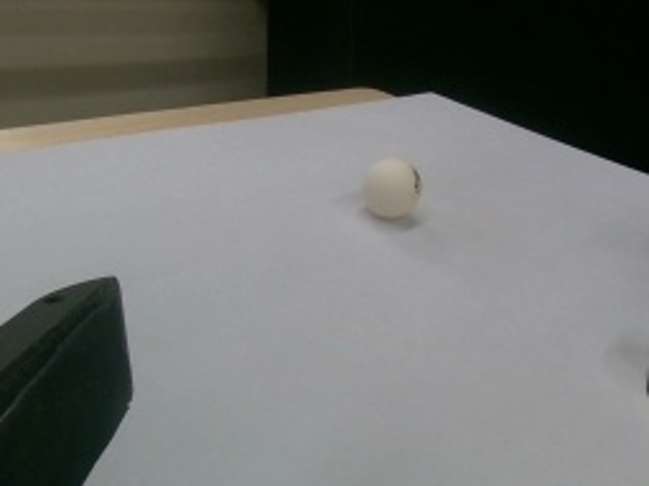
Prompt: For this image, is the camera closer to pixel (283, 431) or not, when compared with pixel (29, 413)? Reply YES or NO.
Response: NO

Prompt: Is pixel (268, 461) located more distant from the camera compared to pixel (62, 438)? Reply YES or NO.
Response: YES

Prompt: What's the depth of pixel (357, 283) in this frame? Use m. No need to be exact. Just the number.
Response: 0.30

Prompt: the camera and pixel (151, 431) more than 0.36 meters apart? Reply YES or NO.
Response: NO

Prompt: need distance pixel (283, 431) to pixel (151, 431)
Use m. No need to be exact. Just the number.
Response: 0.05

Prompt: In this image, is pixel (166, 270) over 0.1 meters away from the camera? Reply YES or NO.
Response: YES

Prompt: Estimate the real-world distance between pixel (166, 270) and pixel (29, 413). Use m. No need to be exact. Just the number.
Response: 0.23

